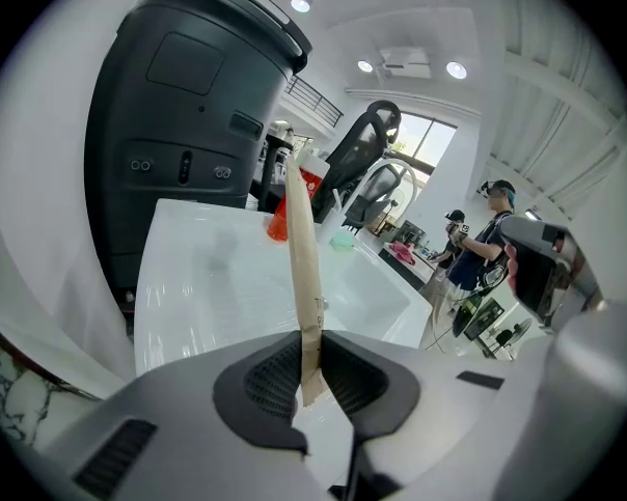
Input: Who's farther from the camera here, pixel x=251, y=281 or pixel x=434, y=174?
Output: That would be pixel x=434, y=174.
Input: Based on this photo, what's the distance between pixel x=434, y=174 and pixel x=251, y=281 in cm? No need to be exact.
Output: About 497cm apart.
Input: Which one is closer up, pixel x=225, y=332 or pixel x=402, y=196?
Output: Pixel x=225, y=332.
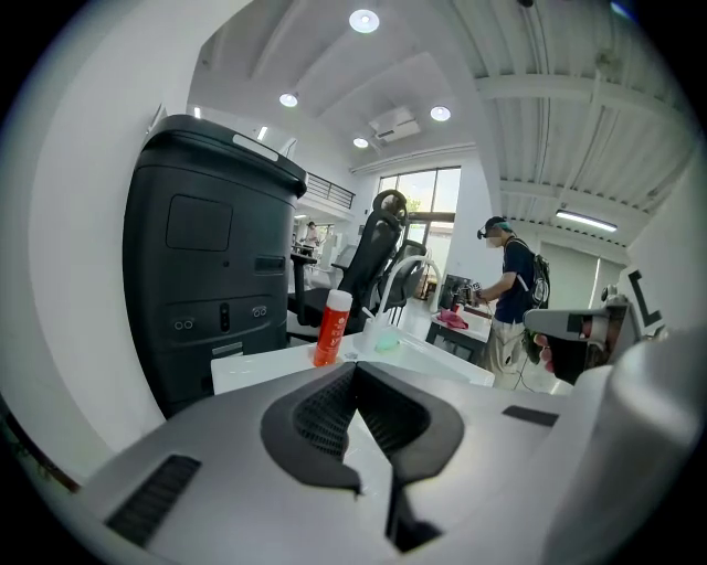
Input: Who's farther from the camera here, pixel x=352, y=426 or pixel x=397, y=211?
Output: That would be pixel x=397, y=211.
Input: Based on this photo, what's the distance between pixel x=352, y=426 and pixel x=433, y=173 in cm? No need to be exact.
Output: About 613cm apart.
